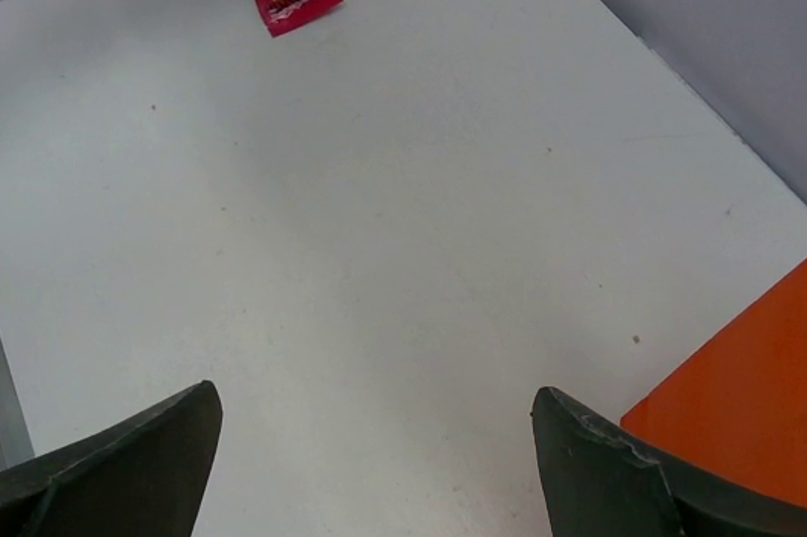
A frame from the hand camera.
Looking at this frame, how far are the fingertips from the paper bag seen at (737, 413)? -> 0.196 m.
